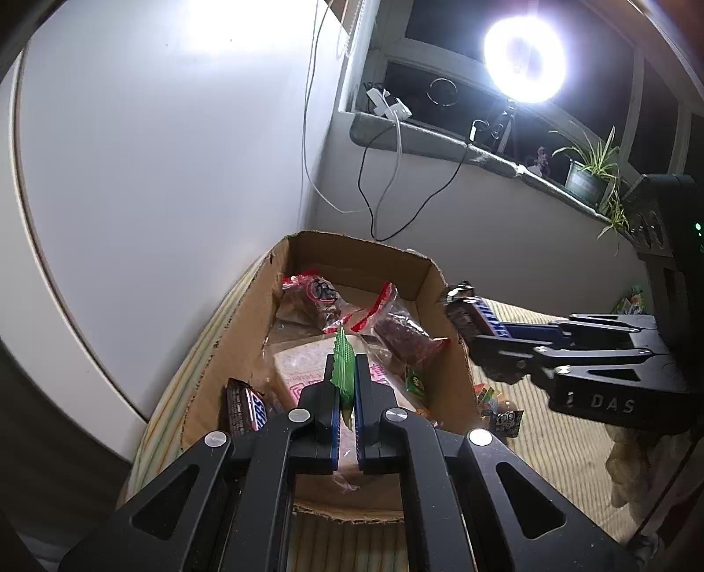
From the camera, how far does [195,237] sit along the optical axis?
201 mm

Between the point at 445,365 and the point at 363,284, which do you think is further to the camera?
the point at 363,284

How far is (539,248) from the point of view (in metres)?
0.628

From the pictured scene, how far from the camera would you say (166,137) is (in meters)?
0.123

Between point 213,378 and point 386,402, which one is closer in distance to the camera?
point 386,402

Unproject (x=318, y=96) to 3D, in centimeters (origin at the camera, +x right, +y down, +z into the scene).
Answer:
(-5.0, -35.4, 39.3)

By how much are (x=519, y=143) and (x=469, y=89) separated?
38.2 cm

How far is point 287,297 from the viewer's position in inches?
10.97

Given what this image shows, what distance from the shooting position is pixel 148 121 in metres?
0.100

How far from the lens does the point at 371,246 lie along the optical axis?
299 mm

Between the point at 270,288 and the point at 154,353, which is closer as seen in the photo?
the point at 154,353

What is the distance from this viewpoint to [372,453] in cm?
6.8

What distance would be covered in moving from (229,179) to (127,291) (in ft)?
0.485

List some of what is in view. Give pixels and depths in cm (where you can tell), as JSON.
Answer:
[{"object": "cardboard box", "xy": [433, 277], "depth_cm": 28.6}, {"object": "thin green packet", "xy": [343, 362]}, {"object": "small green packet", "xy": [414, 382], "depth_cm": 21.0}, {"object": "potted plant", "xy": [584, 176]}, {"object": "ring light", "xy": [523, 62]}]

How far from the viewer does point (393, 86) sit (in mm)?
1059

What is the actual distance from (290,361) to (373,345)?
0.073 metres

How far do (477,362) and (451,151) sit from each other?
1.851 feet

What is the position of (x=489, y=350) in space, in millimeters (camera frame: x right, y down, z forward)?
(82, 34, 137)
